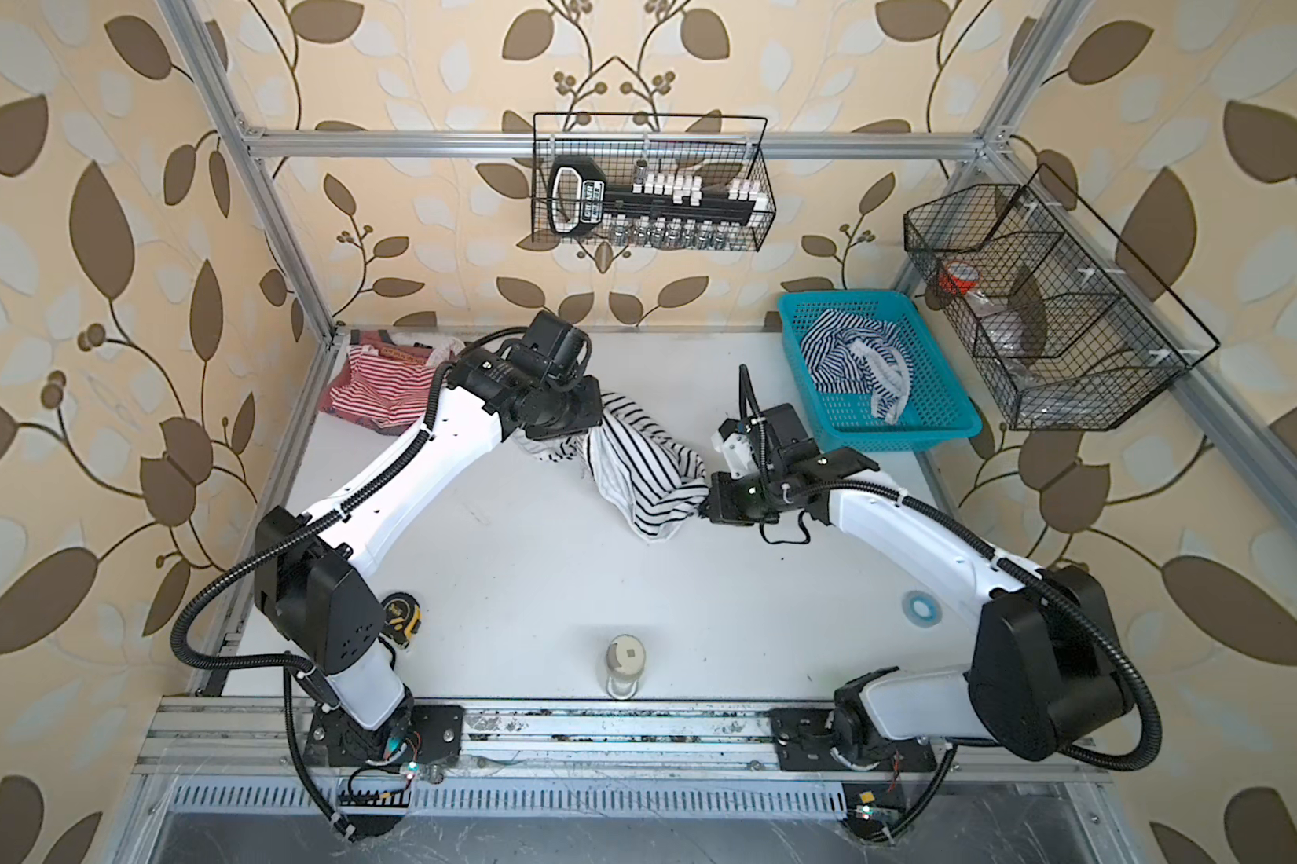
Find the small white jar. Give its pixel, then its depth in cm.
(626, 655), 72.2 cm
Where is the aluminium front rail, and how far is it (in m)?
(518, 760), 0.741 m
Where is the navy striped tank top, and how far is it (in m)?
(844, 353), 1.138 m
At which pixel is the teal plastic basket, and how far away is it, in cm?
(876, 375), 109.4 cm
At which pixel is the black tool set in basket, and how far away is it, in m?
(645, 206), 0.851 m
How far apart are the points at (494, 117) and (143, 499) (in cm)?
73.9
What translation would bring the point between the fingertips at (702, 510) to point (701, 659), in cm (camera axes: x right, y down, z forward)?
-1.3, 20.1, -4.5
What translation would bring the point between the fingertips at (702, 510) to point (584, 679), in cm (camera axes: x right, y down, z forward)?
-18.0, 22.3, -6.0
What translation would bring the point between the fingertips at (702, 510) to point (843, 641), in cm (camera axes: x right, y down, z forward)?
23.0, 21.3, 3.9
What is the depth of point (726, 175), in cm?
95.9
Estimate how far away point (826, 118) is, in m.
0.915
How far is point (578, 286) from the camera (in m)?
1.181
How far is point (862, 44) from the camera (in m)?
0.830
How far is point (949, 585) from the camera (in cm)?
48.7
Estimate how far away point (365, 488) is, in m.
0.473
